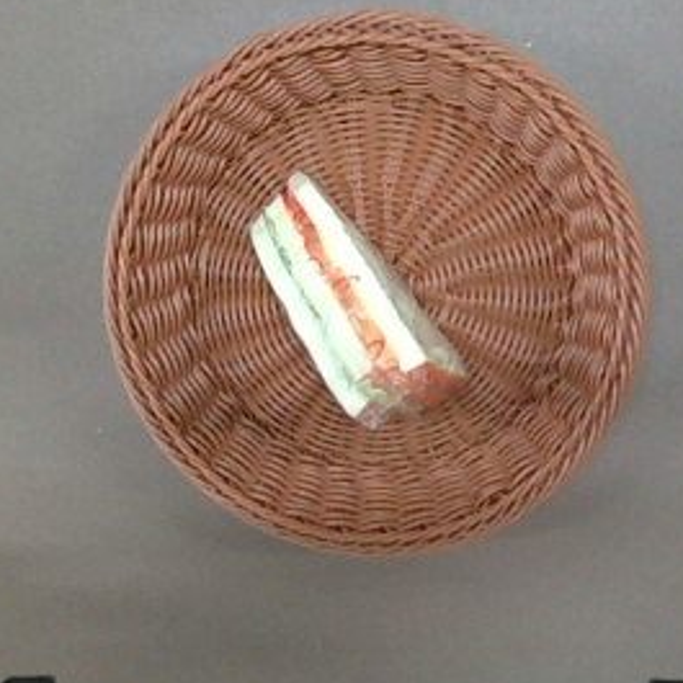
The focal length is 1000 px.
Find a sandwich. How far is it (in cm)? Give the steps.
Location: (349, 300)
Edges: (299, 342), (387, 271)
Apparent size = √((387 - 299)² + (342 - 271)²) = 113 px
Real size ≈ 5.8 cm
Distance = focal length · real size / apparent size = 1000 · 5.8 / 113 = 51.3 cm
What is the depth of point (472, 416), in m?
0.59
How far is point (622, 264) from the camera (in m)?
0.53
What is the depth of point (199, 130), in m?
0.54
